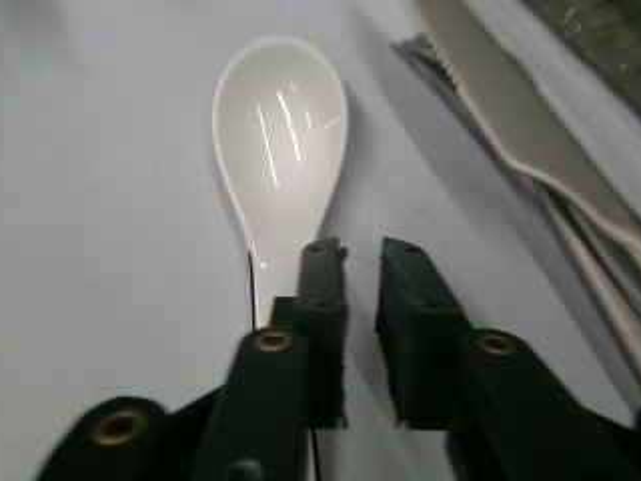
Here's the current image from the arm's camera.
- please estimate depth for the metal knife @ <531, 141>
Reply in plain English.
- The picture puts the metal knife @ <531, 141> at a depth of 11.5 centimetres.
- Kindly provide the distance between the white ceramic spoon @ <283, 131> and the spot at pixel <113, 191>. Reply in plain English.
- The segment joining the white ceramic spoon @ <283, 131> and the spot at pixel <113, 191> has a length of 6.2 centimetres.
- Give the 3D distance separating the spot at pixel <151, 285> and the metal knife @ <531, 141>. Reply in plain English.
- The spot at pixel <151, 285> and the metal knife @ <531, 141> sit about 11.7 centimetres from each other.
